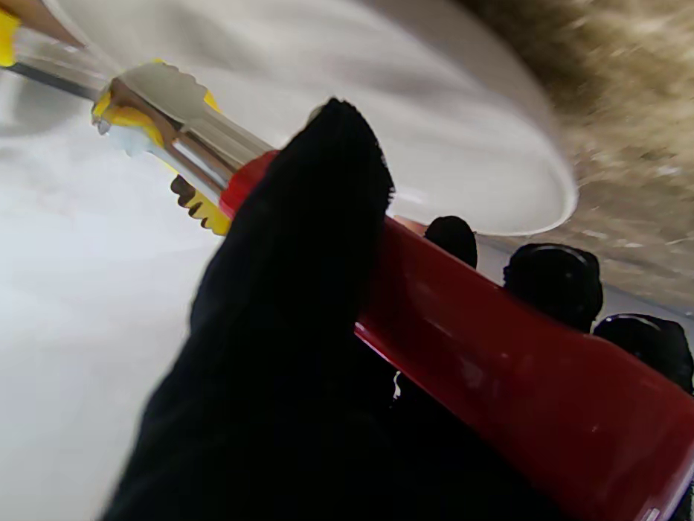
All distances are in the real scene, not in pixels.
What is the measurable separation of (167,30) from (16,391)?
0.574 m

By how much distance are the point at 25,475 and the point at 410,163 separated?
635 millimetres

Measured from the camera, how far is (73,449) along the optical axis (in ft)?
1.844

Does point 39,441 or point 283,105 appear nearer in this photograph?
point 283,105

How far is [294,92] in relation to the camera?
248 mm

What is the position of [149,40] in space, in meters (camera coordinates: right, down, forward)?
(-0.098, -0.111, 0.220)

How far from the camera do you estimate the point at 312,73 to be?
0.216 m

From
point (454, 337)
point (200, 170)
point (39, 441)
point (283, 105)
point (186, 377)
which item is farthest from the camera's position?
point (39, 441)

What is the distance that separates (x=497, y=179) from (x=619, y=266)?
0.231 meters

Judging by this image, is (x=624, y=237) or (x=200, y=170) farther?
(x=624, y=237)

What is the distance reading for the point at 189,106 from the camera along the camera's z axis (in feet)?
0.438

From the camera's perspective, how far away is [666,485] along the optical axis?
6.2 cm

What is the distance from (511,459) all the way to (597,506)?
16 mm

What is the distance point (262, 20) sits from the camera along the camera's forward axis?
186 millimetres

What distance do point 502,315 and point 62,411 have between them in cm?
65.9

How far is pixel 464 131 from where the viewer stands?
20.6 cm

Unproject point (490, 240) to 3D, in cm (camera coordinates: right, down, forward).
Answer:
(19.9, -2.7, 54.1)

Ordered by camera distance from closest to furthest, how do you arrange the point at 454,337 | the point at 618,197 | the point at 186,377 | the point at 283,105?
the point at 186,377, the point at 454,337, the point at 618,197, the point at 283,105

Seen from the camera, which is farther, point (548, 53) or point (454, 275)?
point (548, 53)

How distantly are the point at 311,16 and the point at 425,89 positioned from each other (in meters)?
0.057

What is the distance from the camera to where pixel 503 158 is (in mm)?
206

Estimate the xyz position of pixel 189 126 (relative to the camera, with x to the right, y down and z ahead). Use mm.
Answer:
(-47, -40, 130)

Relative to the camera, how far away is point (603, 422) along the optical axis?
0.066 m
